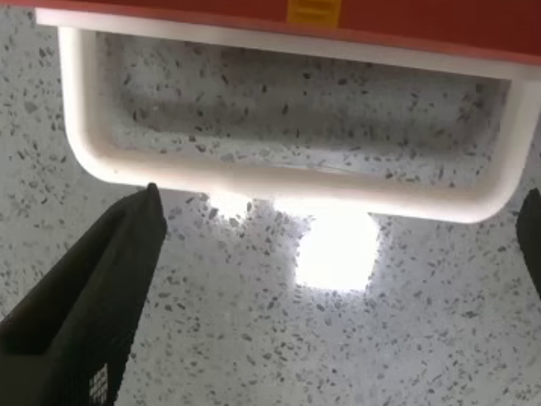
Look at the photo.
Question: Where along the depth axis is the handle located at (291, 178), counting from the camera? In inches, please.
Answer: 6.5 inches

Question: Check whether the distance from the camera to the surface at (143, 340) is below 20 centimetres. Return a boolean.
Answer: false

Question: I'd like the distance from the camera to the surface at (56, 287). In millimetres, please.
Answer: 91 millimetres

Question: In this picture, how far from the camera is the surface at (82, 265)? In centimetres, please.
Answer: 9.7 centimetres

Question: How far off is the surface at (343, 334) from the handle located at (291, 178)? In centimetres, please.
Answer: 9.8 centimetres

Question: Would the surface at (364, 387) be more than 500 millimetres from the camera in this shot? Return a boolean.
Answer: false

